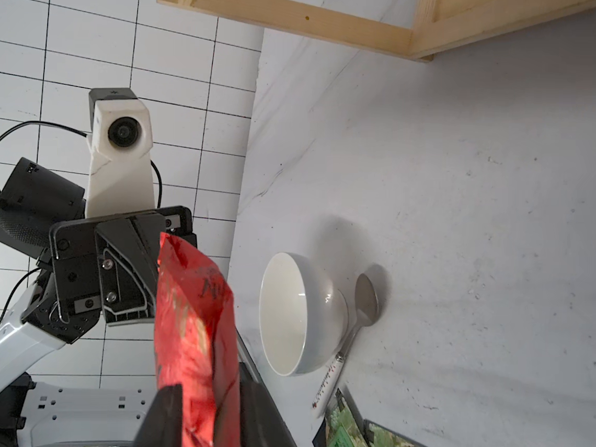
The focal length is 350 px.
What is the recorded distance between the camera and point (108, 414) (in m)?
0.431

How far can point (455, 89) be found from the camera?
30.2cm

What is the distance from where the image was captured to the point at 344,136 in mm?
429

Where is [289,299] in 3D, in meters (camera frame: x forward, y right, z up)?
(0.433, -0.015, -0.083)

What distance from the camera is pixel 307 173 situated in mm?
506

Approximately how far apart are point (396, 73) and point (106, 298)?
0.317 m

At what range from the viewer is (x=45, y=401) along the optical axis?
39.5cm

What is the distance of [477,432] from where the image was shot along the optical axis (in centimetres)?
26.8

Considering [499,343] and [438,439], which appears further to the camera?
[438,439]

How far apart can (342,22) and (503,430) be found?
0.278 meters

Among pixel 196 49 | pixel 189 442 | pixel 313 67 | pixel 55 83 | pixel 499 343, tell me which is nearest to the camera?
pixel 189 442

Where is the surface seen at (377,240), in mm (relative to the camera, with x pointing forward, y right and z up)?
(365, 70, -14)

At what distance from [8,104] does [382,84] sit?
0.668 metres

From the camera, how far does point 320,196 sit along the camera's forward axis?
1.537ft

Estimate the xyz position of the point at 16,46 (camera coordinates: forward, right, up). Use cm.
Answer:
(54.8, -53.5, 31.8)

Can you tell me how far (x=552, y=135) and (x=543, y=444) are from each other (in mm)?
159

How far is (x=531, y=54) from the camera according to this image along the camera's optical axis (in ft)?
0.835

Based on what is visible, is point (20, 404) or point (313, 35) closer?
point (313, 35)

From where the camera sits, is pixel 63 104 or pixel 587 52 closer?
pixel 587 52

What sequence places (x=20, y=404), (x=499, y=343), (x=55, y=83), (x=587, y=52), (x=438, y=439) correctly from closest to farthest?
(x=587, y=52), (x=499, y=343), (x=438, y=439), (x=20, y=404), (x=55, y=83)

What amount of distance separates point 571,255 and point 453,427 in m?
0.132

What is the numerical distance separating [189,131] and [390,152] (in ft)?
1.659

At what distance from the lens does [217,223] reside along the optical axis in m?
0.795
